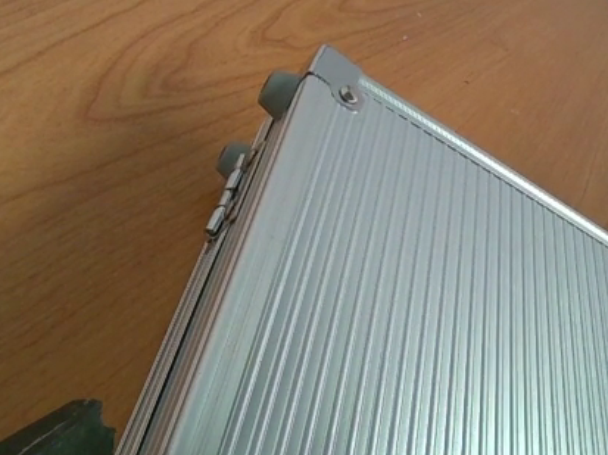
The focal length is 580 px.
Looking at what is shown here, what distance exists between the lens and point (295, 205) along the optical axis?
0.13 metres

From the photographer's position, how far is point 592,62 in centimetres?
47.1

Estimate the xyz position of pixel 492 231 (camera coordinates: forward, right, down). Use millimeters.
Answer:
(164, 55, 1)

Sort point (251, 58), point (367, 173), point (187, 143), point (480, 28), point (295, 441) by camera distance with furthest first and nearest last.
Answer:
point (480, 28), point (251, 58), point (187, 143), point (367, 173), point (295, 441)

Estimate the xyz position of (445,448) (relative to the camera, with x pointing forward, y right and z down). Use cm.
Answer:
(11.9, 3.0, 4.7)

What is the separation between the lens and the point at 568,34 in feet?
1.57

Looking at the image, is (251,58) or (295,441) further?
(251,58)

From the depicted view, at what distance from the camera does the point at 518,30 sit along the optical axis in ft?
1.40

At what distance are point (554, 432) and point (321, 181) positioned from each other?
0.08 m

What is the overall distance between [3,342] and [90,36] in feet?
0.40

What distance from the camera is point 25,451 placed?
0.08 m

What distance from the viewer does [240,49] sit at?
0.26 m

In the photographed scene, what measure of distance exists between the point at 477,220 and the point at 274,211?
0.07 metres

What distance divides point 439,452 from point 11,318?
0.378 ft

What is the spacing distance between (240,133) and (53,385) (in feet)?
0.39

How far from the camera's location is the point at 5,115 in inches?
7.43

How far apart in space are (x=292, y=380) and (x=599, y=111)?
409 millimetres

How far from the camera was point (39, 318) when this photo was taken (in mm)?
162

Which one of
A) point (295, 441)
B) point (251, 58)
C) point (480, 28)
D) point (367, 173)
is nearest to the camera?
point (295, 441)

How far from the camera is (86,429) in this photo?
9.0 centimetres

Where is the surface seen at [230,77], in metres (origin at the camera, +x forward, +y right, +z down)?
(0.247, -0.031, -0.063)

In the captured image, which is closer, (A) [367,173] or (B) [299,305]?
(B) [299,305]
